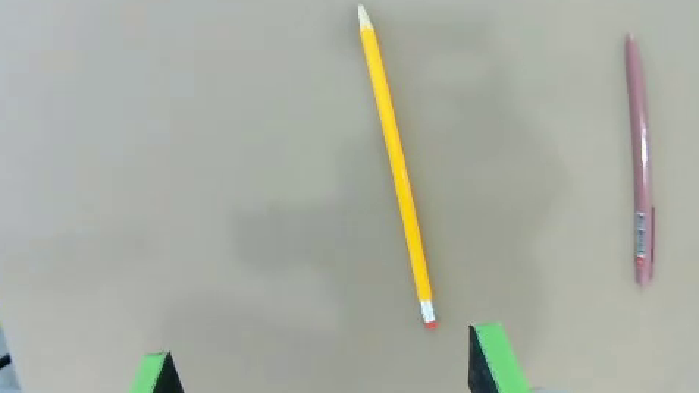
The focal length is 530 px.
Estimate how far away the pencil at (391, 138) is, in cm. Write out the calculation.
Real span ≈ 18.3 cm
Edges: (362, 4), (432, 327)
Span in pixels = √((432 − 362)² + (327 − 4)²) = 330 px
Depth = focal length × real span / span in pixels = 530 × 18.3 / 330 = 29.4 cm
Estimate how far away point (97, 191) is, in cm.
32.8
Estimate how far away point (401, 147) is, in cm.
28.3
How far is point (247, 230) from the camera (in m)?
0.31
